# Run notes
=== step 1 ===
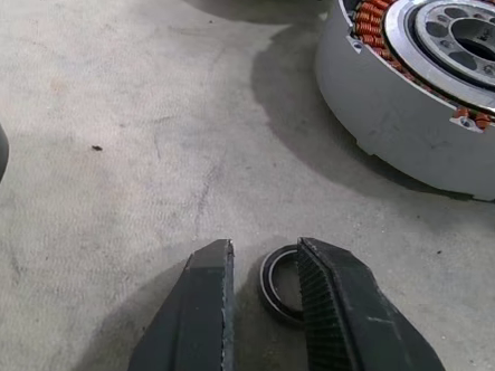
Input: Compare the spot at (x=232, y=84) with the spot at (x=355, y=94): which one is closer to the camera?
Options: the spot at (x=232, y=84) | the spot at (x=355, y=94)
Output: the spot at (x=355, y=94)
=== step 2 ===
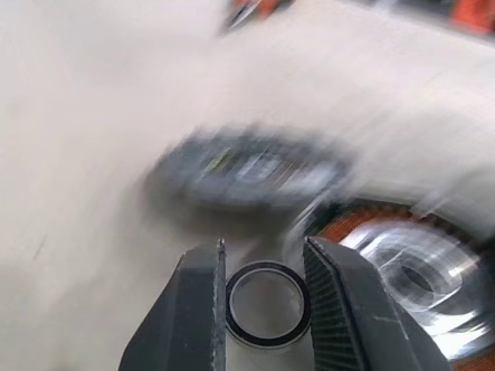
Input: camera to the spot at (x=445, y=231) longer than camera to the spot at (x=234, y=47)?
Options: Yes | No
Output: No
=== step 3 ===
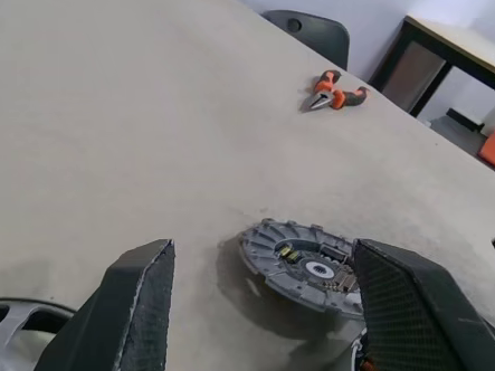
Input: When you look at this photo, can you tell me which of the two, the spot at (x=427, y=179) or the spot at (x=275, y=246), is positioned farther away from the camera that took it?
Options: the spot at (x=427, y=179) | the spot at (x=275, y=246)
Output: the spot at (x=427, y=179)
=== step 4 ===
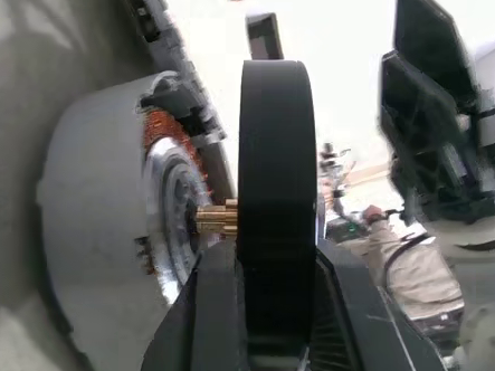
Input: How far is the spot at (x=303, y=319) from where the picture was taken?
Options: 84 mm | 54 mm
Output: 84 mm
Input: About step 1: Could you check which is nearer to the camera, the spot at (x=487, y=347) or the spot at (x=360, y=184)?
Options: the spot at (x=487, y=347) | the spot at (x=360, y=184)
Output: the spot at (x=487, y=347)
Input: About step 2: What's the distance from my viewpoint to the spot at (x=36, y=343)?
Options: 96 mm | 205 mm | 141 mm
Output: 141 mm
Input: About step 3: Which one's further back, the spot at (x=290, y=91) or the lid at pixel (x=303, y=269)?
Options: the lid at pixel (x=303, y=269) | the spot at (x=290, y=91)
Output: the spot at (x=290, y=91)
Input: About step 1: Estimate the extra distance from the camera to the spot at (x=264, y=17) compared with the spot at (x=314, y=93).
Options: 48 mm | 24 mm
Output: 24 mm
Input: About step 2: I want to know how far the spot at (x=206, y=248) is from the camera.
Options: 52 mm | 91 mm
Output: 91 mm
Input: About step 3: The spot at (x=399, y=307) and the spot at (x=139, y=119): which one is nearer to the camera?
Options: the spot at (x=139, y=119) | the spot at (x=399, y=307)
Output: the spot at (x=399, y=307)
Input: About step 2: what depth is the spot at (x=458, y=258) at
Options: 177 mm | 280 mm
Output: 177 mm
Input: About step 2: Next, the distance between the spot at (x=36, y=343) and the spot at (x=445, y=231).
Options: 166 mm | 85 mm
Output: 166 mm
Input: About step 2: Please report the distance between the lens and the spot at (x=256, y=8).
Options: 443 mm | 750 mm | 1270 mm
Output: 443 mm
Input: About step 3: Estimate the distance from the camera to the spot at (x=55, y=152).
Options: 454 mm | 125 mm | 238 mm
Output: 238 mm
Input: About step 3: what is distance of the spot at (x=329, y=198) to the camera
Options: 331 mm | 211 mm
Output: 331 mm
